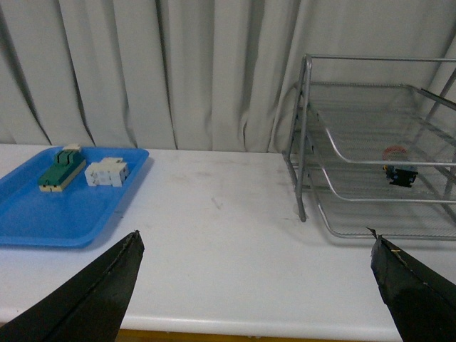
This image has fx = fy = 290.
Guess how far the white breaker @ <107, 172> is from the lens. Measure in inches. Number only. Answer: 23.4
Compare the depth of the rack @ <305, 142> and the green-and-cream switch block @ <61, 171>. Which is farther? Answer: green-and-cream switch block
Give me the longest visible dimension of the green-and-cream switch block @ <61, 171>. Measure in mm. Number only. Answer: 125
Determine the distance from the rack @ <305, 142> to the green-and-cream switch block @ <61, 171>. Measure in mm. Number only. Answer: 508
